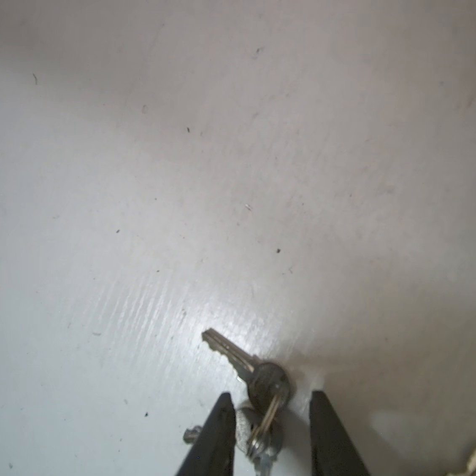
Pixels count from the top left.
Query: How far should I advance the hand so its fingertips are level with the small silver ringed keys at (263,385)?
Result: 9 mm
